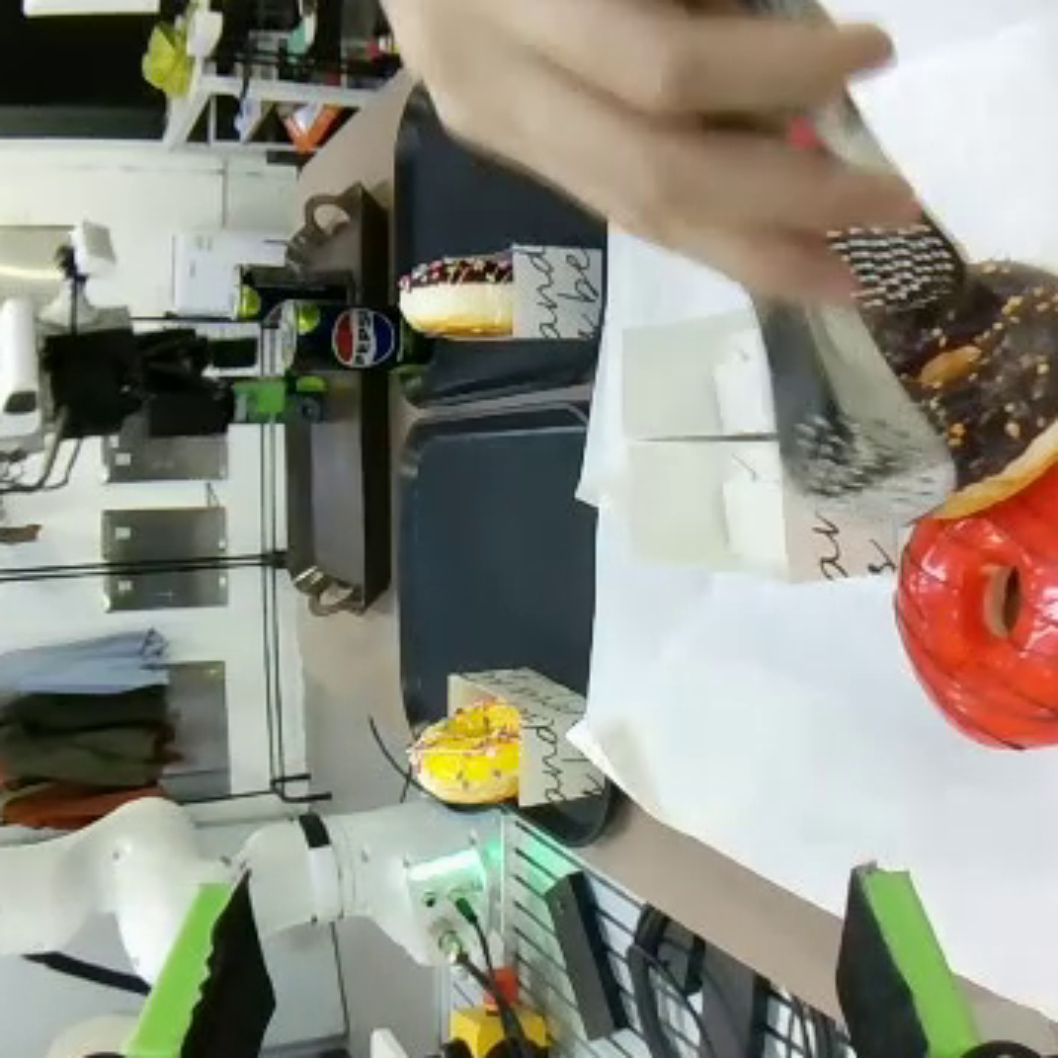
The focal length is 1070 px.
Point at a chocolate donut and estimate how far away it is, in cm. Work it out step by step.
Position in the image: (448, 297)
Endpoints: (457, 259), (457, 336)
Size in the image = 336 − 259 = 77 px
True size ≈ 4.5 cm
Distance = focal length × true size / size in the image = 1070 × 4.5 / 77 = 62.5 cm
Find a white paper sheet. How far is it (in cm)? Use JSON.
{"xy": [766, 715], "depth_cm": 45.3}
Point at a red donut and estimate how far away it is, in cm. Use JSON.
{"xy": [1023, 597], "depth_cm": 30.5}
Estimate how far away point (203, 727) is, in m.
3.763
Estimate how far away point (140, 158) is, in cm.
352.4
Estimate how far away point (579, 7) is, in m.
0.178
